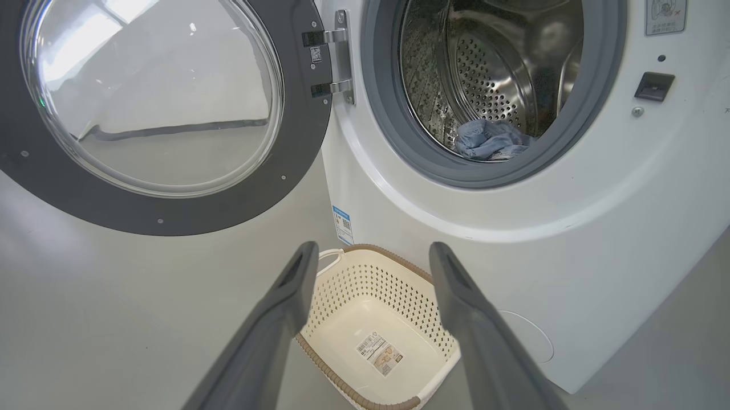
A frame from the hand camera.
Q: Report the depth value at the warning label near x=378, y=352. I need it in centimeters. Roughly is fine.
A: 49 cm from the camera.
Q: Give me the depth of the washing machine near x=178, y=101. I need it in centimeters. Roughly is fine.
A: Somewhere near 33 cm.
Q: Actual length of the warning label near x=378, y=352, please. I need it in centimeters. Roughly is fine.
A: Roughly 7 cm.
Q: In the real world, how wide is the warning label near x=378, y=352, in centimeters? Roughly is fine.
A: It's about 5 cm across.
